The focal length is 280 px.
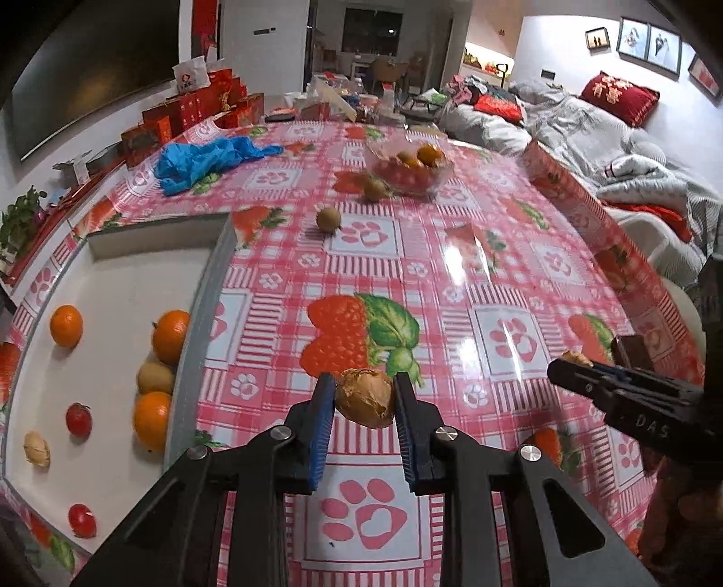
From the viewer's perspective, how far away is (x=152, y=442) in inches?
4.26

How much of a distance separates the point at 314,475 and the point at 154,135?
1.95 metres

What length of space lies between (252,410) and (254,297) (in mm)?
93

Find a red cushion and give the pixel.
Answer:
[619, 93]

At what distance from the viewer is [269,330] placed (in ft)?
0.64

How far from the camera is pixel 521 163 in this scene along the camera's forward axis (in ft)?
1.72

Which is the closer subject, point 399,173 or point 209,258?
point 209,258

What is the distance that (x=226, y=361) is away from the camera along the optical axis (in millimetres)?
175

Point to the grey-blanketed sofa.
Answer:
(588,131)

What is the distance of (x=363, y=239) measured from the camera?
272mm

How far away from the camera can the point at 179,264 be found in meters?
0.22

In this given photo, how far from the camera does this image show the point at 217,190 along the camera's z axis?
1.039 feet

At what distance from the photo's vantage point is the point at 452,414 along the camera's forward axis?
0.17 m

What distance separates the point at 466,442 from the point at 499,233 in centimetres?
31.2

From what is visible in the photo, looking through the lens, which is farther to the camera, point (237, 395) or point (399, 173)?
point (399, 173)

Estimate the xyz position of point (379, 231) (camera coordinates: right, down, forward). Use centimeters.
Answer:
(1.6, -8.1, 28.3)

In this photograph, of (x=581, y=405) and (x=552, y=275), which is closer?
(x=581, y=405)

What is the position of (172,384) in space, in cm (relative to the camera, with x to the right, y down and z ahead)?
(-12.2, 4.8, 14.2)

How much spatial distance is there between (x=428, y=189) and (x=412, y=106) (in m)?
2.21
